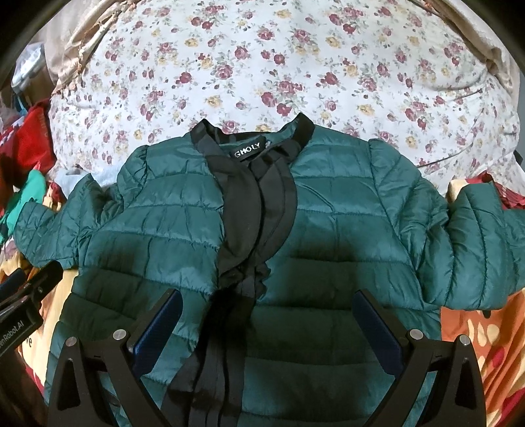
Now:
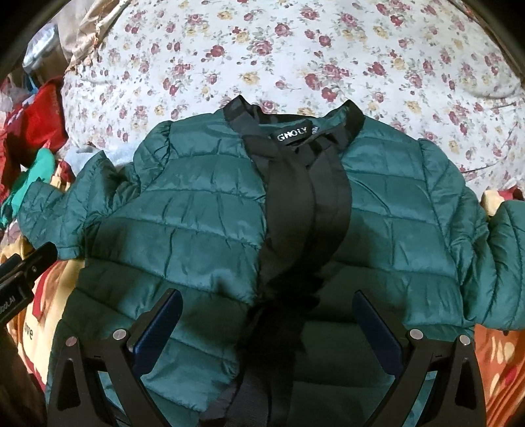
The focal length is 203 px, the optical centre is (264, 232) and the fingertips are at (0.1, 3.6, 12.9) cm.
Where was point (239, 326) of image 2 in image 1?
[201, 312]
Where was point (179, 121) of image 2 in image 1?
[154, 145]
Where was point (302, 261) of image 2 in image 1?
[253, 256]
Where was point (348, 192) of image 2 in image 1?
[294, 196]
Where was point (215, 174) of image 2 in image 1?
[184, 190]
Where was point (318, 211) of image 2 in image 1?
[266, 214]
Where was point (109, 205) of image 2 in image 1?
[97, 221]
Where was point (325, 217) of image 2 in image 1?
[273, 219]
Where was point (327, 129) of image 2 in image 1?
[278, 143]
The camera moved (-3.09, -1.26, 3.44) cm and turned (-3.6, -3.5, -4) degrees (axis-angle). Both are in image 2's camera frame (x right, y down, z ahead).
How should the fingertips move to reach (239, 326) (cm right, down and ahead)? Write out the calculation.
In image 1: (201, 312)
Lens distortion: small
With the camera's turn undone = (201, 312) rotated by (3.6, 3.5, 4) degrees = (211, 292)
Parallax in y = 292 - 326 = -34 px
Pixels from centre = 292 - 232 = 60 px
Depth = (focal length * move down - pixels from centre * move ahead) / parallax = (203 * (-1.26) - 60 * 3.44) / (-34) = (-255.78 - 206.4) / (-34) = -462.18 / (-34) = 13.6 cm
Right of the camera: about -1.8 cm
Down from the camera: about 6.9 cm
Offset = (right, down, depth) - fingertips = (-1.8, 6.9, 13.6) - (0.1, 3.6, 12.9) = (-1.9, 3.3, 0.7) cm
If I closed now, would that point be between the fingertips? no
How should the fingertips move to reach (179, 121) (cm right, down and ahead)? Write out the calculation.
In image 1: (154, 145)
Lens distortion: too large to triangulate
Depth by eye: about 23.9 cm
Right of the camera: about -12.1 cm
Down from the camera: about -15.9 cm
Offset = (right, down, depth) - fingertips = (-12.1, -15.9, 23.9) - (0.1, 3.6, 12.9) = (-12.2, -19.5, 11.0) cm
If I closed now, would that point be between the fingertips? no
